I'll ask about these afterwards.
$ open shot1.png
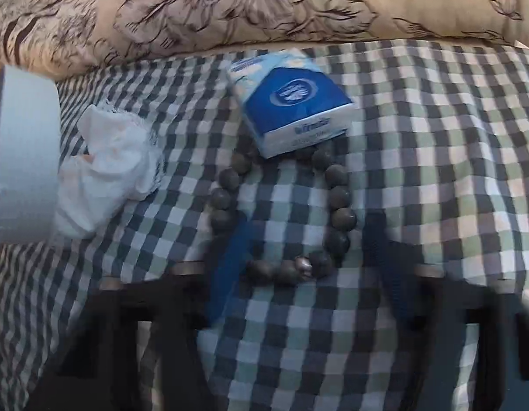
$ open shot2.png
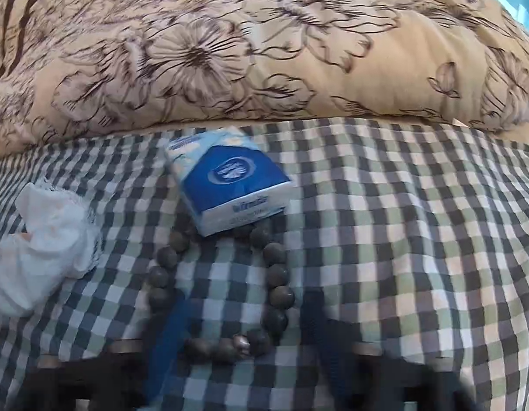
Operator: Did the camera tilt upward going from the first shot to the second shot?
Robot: yes
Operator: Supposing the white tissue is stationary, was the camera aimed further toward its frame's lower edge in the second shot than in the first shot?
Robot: no
